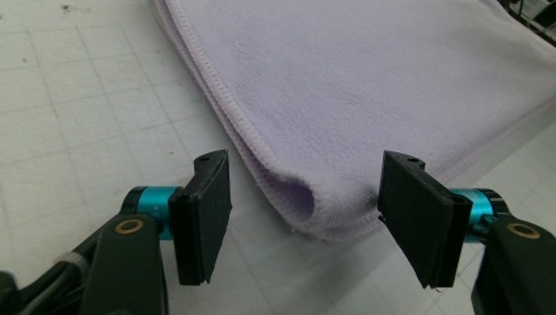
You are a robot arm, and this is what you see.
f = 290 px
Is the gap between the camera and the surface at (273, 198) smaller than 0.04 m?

no

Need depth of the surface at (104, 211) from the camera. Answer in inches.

3.9 in or so.

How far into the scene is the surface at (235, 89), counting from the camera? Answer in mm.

It's 139 mm away.

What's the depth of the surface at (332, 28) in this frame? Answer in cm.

Looks like 21.6 cm.

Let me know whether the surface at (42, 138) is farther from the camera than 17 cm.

no

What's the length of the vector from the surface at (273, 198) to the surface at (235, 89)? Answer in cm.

Somewhere around 6.7 cm.

